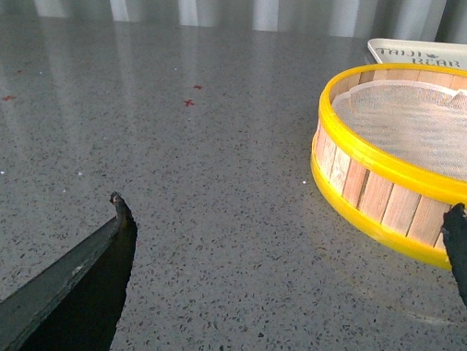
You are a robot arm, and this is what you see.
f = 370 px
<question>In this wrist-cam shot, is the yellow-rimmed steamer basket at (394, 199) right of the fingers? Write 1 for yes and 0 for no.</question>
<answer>1</answer>
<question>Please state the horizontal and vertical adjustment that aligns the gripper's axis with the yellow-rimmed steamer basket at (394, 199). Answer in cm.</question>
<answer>8 cm right / 8 cm down.</answer>
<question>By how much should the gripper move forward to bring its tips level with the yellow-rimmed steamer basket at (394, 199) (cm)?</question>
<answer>About 11 cm.</answer>
